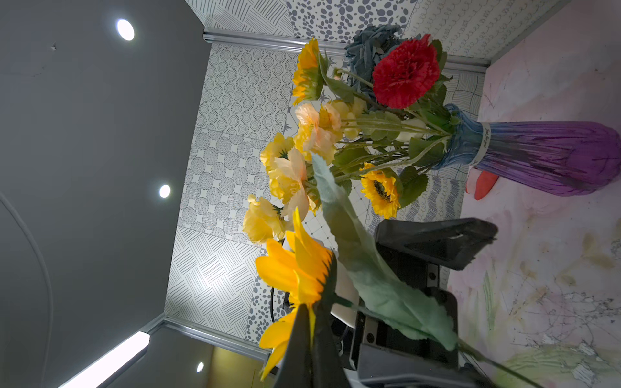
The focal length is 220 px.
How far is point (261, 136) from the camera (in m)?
0.773
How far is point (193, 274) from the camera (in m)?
0.808
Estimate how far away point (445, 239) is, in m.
0.164
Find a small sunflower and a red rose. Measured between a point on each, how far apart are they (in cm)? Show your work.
Small sunflower: at (309, 82), depth ≈ 32.0 cm
Red rose: at (406, 73), depth ≈ 22.9 cm
Gap across the image ≈ 10.7 cm
Depth gap = 32.0 - 22.9 = 9.1 cm
Straight-line distance = √(gap across the image² + depth gap²) = √(10.7² + 9.1²) = 14.0 cm
